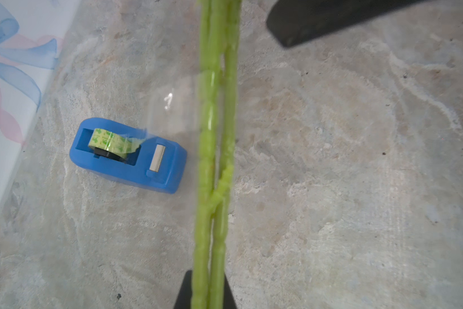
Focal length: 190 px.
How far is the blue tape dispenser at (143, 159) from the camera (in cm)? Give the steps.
True size: about 12.1 cm
Endpoints: (74, 139), (183, 171)
Apparent size = sqrt((183 - 74)^2 + (171 - 139)^2) = 114 px
Distance = focal length * true size / apparent size = 190 * 12.1 / 114 = 20.2 cm
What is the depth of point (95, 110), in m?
0.274
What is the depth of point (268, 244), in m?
0.179
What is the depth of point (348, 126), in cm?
18.6
